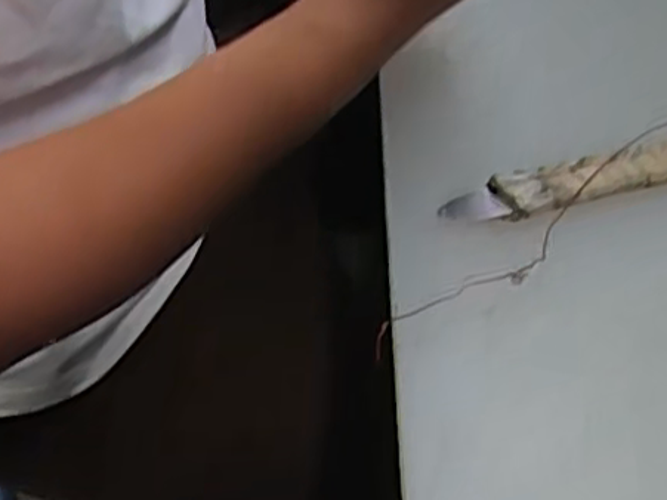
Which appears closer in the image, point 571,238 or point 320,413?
point 571,238

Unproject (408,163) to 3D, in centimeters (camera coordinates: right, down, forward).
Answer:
(4.2, -4.8, 52.2)

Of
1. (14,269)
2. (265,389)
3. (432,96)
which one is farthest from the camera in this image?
(265,389)

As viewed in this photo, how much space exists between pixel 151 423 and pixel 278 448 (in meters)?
0.078

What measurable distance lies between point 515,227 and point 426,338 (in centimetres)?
7.3

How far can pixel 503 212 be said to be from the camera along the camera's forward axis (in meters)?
0.452

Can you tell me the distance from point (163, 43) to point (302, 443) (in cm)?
25.0

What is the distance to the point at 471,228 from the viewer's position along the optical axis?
0.443 m

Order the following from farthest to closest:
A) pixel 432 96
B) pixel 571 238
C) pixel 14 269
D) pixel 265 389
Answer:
pixel 265 389 > pixel 432 96 > pixel 571 238 > pixel 14 269

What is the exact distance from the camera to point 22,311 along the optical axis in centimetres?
40.4

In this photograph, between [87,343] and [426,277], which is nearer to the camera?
[426,277]

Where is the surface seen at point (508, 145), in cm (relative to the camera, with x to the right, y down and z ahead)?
(10.3, -6.1, 55.4)

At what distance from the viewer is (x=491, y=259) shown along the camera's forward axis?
42.1 centimetres

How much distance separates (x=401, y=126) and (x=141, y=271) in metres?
0.164

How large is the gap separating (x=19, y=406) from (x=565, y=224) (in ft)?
1.081

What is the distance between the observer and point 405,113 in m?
0.495

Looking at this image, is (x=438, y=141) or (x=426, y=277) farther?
(x=438, y=141)

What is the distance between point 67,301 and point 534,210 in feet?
0.716

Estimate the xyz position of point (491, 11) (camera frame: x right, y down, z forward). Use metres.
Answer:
(0.079, -0.120, 0.472)

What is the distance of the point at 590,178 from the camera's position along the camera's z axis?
457mm

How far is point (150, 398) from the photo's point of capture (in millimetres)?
565

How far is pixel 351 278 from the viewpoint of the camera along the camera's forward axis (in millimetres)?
522

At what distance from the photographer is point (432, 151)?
20.61 inches
